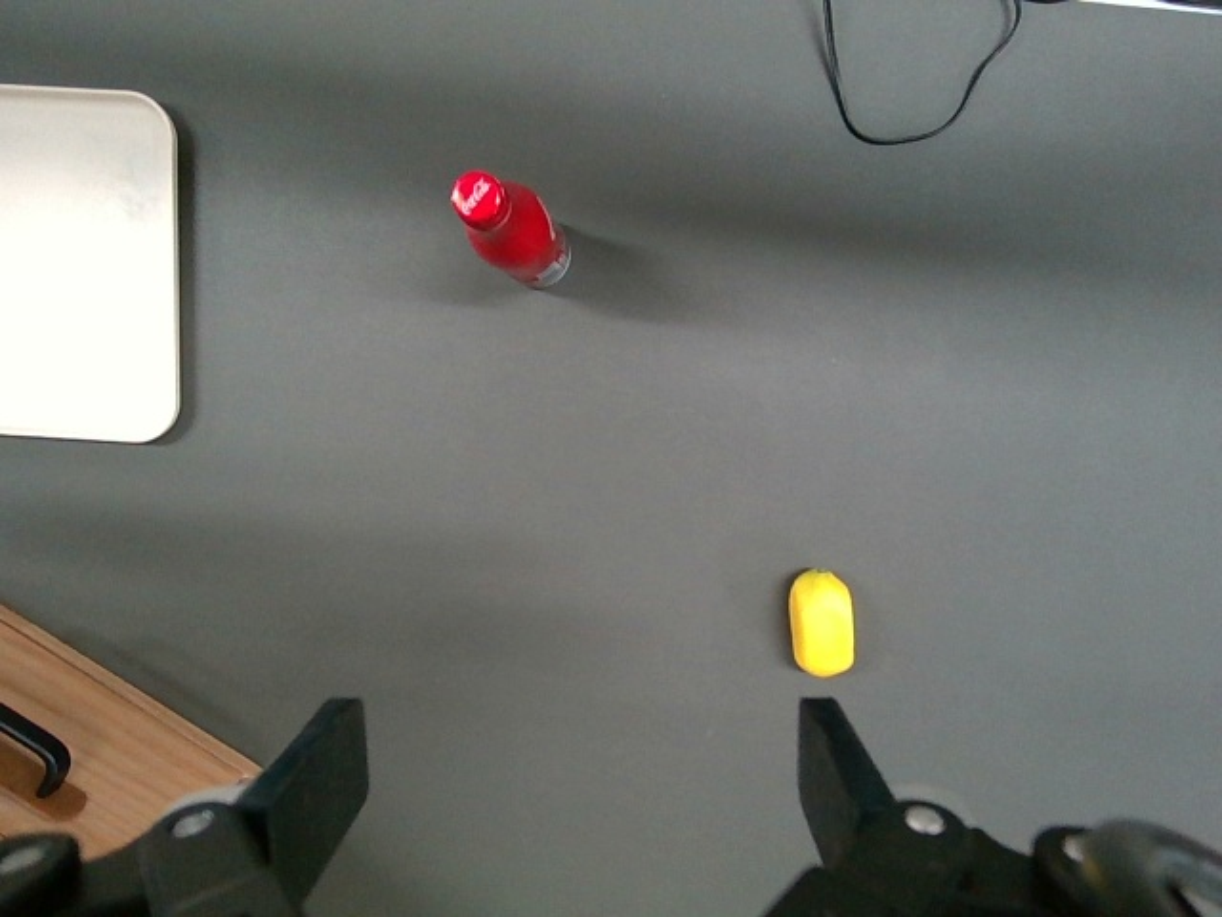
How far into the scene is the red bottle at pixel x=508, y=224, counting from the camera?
Around 40.7 centimeters.
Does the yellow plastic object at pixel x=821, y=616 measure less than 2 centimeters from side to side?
No
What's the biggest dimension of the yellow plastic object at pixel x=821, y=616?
8.4 centimeters end to end.
